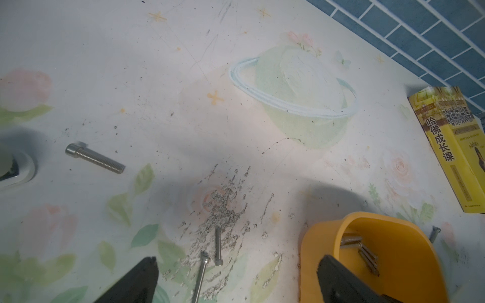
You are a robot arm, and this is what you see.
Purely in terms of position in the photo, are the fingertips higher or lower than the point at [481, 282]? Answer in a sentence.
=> In the photo, the fingertips appear higher than the point at [481, 282].
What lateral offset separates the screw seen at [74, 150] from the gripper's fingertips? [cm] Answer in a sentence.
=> Measured sideways from the fingers, the position of the screw seen at [74, 150] is 15.8 centimeters to the left.
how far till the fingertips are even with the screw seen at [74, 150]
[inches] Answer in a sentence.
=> Looking down the gripper's axis, the fingertips are behind the screw seen at [74, 150] by 3.6 inches.
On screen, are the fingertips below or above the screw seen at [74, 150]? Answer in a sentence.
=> The fingertips appear below the screw seen at [74, 150] in the image.
